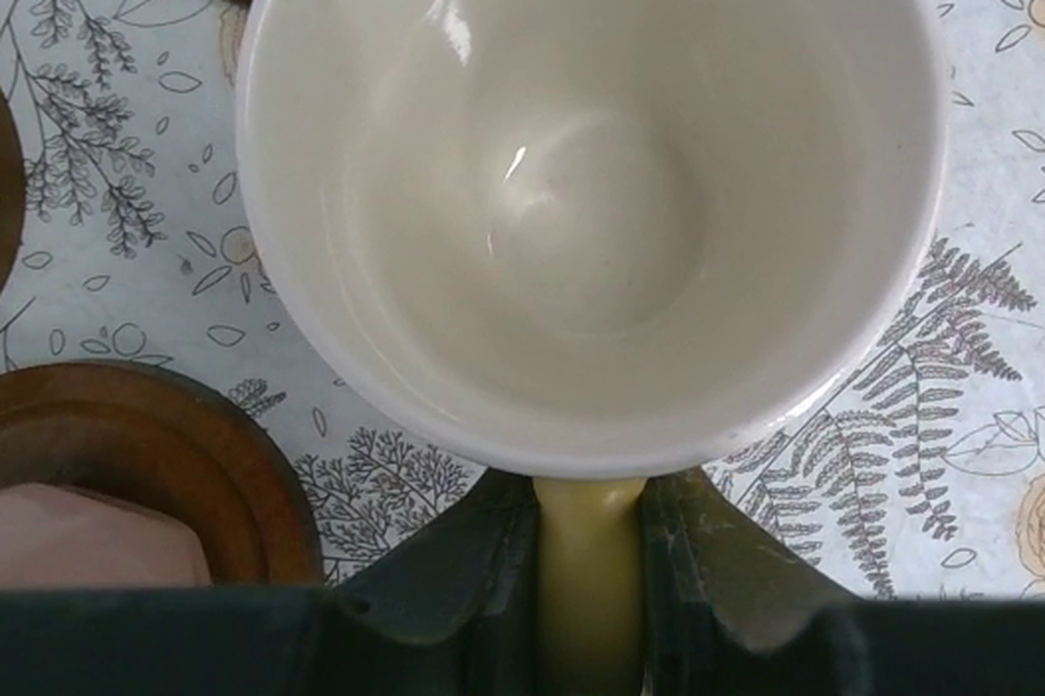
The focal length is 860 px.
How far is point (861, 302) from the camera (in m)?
0.099
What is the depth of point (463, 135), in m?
0.126
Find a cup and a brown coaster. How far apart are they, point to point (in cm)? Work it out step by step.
Cup: pixel (591, 64), depth ~ 13.0 cm
Brown coaster: pixel (114, 429), depth ~ 20.4 cm
Gap across the image ~ 13.4 cm
Depth gap = 20.4 - 13.0 = 7.4 cm
Straight-line distance = sqrt(gap across the image**2 + depth gap**2) = sqrt(13.4**2 + 7.4**2) = 15.3 cm
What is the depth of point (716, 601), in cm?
7.2
